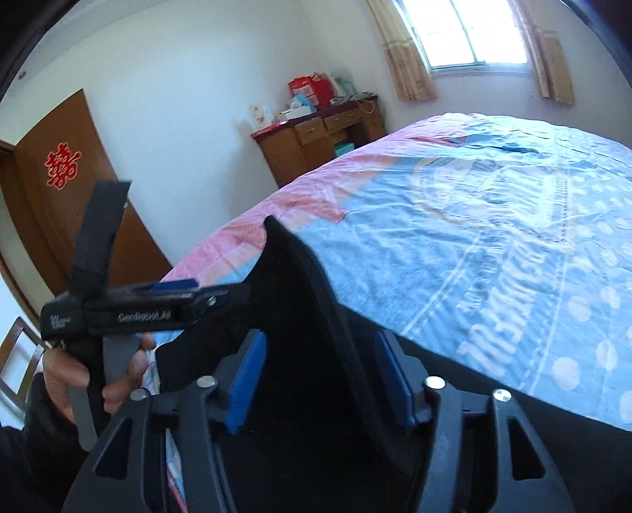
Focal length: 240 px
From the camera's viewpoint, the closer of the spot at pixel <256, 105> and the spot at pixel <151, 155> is the spot at pixel <151, 155>.
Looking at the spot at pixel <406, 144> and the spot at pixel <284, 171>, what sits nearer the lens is the spot at pixel <406, 144>.
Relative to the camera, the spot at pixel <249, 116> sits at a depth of 1.75 m.
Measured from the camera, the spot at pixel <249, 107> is 1.62 m away.
